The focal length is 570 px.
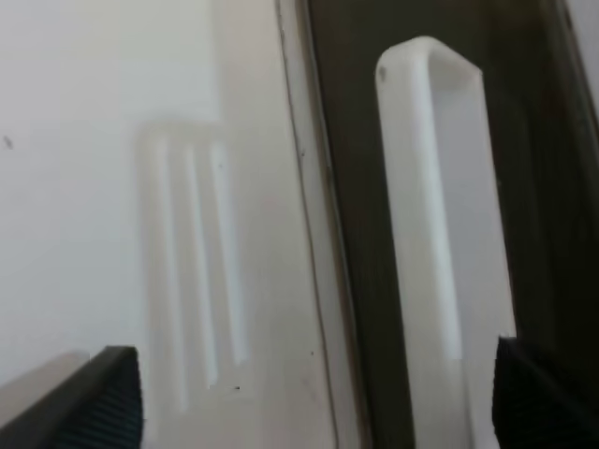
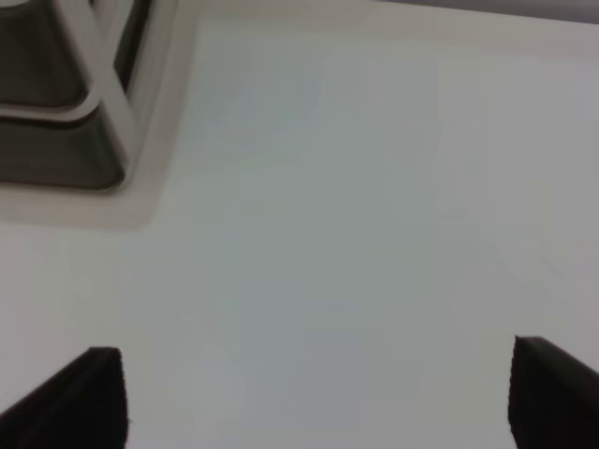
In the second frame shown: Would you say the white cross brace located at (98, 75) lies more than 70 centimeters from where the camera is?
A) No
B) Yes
A
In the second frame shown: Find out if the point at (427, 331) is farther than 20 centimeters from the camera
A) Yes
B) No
A
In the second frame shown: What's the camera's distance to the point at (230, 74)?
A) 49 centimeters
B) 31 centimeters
A
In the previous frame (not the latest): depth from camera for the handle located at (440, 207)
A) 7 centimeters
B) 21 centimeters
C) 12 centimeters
C
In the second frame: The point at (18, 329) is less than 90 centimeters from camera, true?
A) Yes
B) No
A
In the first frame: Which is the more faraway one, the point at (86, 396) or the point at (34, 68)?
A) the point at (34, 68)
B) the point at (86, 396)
A
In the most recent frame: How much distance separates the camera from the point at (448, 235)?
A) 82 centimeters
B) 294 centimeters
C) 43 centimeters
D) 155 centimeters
C
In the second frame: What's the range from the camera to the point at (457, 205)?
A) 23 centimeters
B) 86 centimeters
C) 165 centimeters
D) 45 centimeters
D
